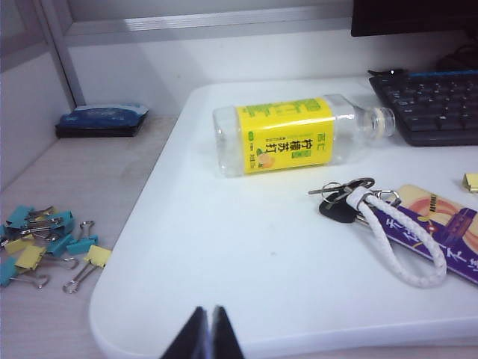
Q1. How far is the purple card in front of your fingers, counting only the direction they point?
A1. Approx. 127 millimetres.

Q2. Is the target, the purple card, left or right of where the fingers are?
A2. It's right for the purple card.

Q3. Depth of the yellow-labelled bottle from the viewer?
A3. The camera is 303 millimetres from the yellow-labelled bottle.

